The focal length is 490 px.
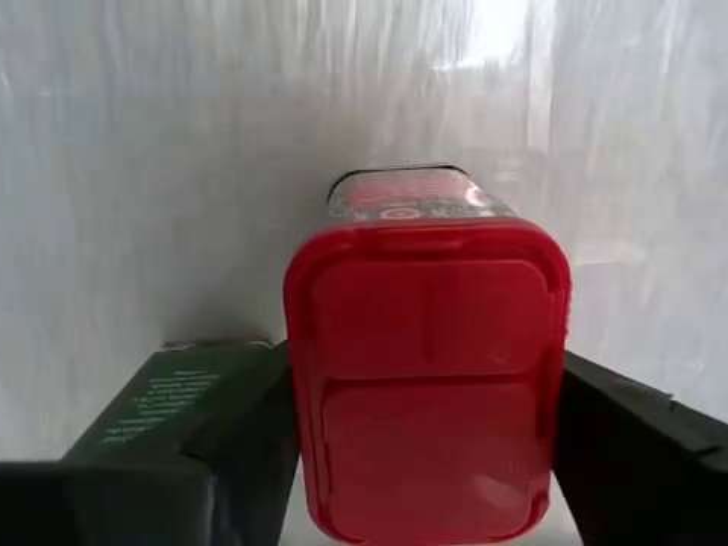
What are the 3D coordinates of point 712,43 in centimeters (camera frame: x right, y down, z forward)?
(9.7, -6.4, 13.6)

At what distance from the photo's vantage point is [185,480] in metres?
0.056

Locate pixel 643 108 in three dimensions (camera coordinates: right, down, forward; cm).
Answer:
(8.1, -4.8, 14.2)

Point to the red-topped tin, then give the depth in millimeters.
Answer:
(428, 398), 83 millimeters

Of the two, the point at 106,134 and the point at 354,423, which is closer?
the point at 354,423

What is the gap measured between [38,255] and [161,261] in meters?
0.040

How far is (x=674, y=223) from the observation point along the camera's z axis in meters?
0.152

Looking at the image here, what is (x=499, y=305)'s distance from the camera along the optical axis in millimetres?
78

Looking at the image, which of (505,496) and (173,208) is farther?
(173,208)

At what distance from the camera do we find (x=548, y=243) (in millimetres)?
76

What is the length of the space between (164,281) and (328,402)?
0.099 metres

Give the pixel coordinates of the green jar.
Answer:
(166, 408)

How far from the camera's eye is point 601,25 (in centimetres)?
13.5

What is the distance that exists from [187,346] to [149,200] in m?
0.049

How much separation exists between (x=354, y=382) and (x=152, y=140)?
0.106 metres

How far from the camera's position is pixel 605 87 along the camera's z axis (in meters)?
0.140

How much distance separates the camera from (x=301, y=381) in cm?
8.4

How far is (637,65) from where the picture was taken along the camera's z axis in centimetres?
13.8

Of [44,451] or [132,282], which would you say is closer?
[132,282]
